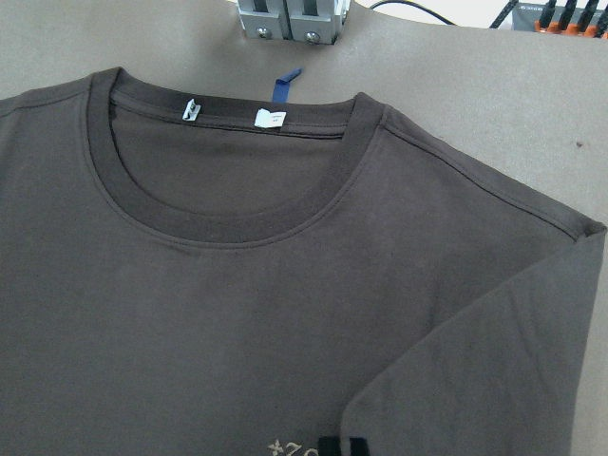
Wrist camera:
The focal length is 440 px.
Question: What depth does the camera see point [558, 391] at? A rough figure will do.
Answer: 22 cm from the camera.

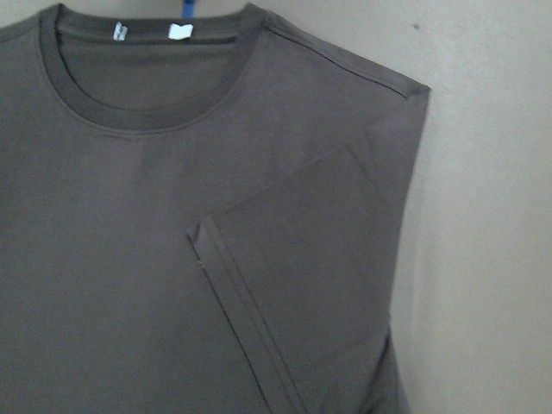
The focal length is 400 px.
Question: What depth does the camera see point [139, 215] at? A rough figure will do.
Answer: 31 cm from the camera.

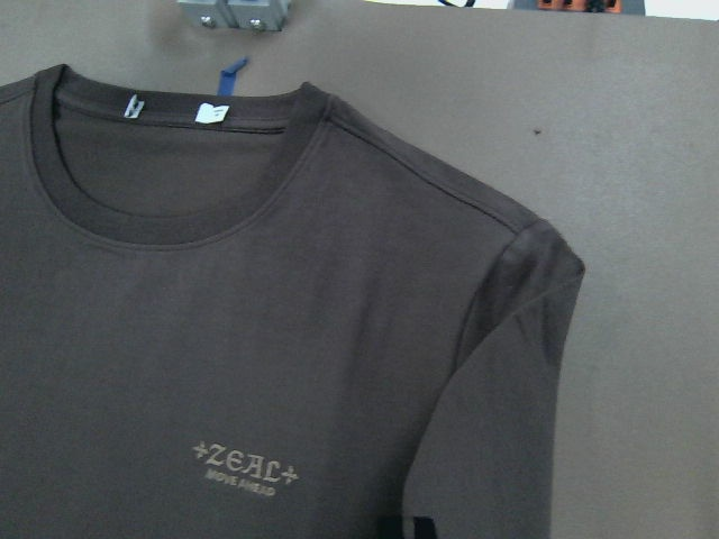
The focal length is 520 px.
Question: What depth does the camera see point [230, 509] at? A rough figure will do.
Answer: 25 cm from the camera.

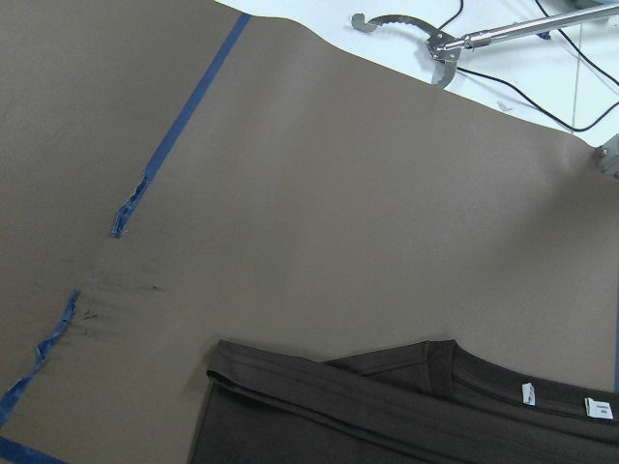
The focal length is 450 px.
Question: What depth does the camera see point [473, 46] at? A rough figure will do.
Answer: 59 cm from the camera.

